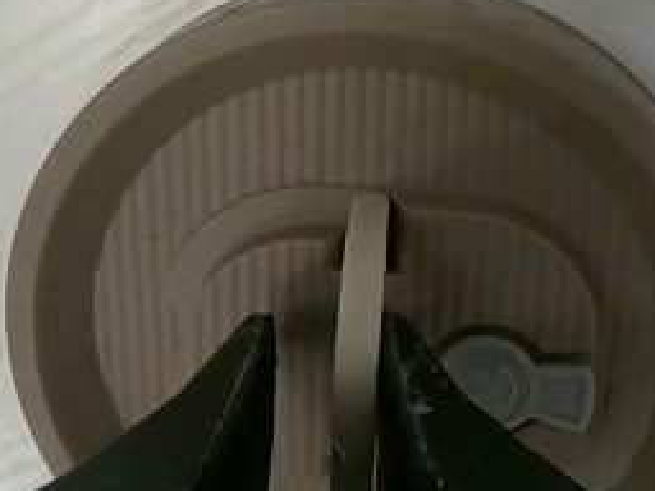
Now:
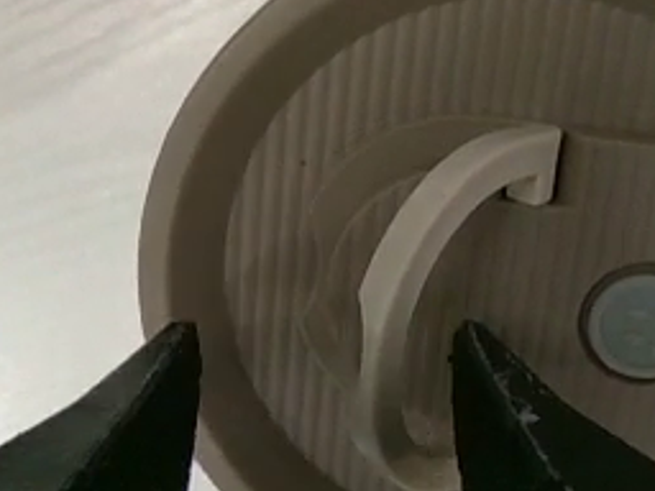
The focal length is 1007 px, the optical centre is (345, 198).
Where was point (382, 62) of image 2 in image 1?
moved
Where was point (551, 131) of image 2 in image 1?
moved
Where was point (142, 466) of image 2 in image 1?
on the gripper
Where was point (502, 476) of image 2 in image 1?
on the gripper
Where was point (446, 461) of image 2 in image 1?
on the gripper
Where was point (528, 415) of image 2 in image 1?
on the gripper
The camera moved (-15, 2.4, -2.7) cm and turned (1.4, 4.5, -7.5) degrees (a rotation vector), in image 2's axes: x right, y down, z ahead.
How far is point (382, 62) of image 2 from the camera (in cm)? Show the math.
Same point in image 1: it moved, so can't triangulate
Estimated depth ≈ 14.5 cm
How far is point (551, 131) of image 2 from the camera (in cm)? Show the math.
Same point in image 1: it moved, so can't triangulate
Estimated depth ≈ 14.0 cm
